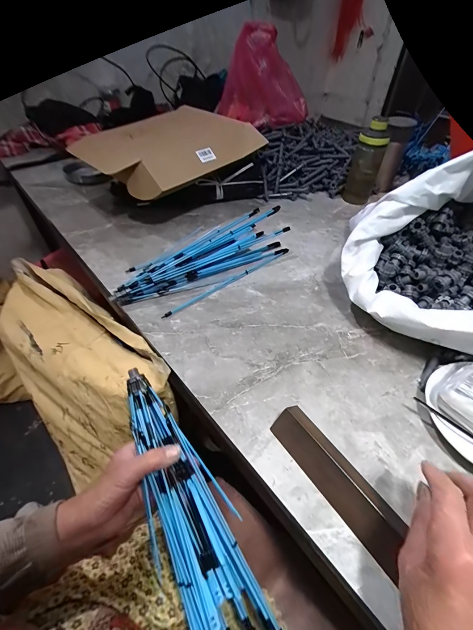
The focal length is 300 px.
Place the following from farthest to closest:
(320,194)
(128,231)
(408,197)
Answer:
(320,194) → (128,231) → (408,197)

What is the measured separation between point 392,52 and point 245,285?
2.402 meters

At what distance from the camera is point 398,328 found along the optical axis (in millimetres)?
439

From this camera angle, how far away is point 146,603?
364mm

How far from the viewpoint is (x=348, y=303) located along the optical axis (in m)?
0.536

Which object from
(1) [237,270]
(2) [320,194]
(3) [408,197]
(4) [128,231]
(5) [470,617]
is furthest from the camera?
(2) [320,194]

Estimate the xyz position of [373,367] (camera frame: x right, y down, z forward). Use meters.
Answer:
(0.205, 0.079, 0.442)

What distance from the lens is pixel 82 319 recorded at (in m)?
0.637

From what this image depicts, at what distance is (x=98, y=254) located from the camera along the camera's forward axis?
0.623 meters

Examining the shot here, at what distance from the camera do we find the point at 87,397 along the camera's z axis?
517 millimetres

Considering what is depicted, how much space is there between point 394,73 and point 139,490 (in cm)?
278.0

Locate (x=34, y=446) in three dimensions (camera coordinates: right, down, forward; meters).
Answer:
(-0.917, 0.597, 1.341)

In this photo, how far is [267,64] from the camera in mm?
902

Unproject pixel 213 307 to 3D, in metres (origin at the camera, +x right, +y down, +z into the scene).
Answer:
(-0.042, -0.014, 0.525)

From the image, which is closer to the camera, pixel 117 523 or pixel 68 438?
pixel 117 523

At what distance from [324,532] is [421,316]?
0.983ft

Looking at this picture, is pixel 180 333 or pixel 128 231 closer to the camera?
pixel 180 333

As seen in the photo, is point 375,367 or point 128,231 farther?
point 128,231

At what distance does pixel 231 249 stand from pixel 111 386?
13.15 inches

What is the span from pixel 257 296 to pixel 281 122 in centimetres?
76.8

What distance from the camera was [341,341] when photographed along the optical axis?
0.478m

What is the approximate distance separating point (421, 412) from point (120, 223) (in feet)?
2.457

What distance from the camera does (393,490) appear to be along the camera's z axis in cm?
33.0
